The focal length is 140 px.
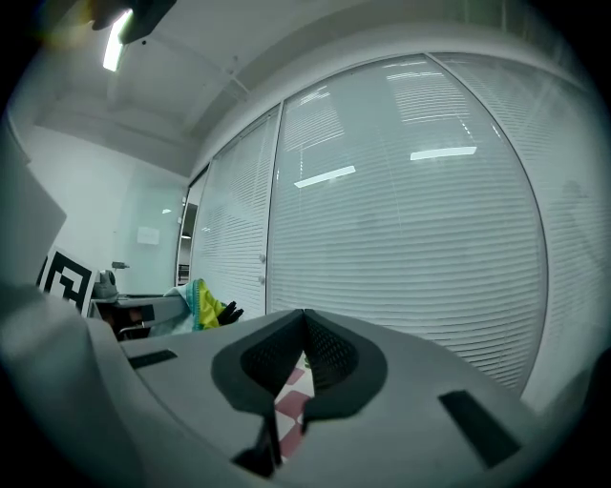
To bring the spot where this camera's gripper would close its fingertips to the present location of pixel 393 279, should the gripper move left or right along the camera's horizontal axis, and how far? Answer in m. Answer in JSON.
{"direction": "right", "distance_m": 0.269}

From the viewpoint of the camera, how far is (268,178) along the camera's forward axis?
0.714m

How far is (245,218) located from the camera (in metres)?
0.792

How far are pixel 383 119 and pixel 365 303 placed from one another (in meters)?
0.726

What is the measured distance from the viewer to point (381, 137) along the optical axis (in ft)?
1.496

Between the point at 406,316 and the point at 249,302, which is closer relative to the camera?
the point at 406,316

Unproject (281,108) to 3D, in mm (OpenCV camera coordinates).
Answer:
(-182, -974, 825)

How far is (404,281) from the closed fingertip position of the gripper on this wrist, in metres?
0.401

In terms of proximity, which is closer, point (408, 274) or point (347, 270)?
point (408, 274)

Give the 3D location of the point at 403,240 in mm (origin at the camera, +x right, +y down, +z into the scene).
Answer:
(293, 0, 386)

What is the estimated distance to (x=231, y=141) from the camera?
118.0 cm

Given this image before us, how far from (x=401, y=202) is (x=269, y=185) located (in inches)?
23.54

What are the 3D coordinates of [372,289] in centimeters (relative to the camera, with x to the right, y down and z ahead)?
(20.7, 15.1, 41.2)

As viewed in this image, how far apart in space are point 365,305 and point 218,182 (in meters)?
1.429

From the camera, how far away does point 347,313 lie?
0.440 meters

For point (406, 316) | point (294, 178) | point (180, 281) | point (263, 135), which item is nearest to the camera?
point (406, 316)

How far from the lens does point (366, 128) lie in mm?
494

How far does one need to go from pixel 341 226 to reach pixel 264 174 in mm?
565

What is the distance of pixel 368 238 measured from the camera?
1.451 feet

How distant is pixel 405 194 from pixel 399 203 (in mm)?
36

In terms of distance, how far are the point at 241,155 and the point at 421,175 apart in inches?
47.76

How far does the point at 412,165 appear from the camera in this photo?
1.277 feet

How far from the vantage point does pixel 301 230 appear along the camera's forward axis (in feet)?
1.906

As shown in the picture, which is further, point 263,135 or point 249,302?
point 263,135

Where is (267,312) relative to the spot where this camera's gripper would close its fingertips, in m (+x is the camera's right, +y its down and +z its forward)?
(-0.162, 0.264, 0.482)

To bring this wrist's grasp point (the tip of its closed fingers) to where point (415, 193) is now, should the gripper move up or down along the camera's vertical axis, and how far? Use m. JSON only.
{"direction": "up", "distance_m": 0.205}

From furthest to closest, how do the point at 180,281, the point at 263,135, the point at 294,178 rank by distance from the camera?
the point at 180,281, the point at 263,135, the point at 294,178
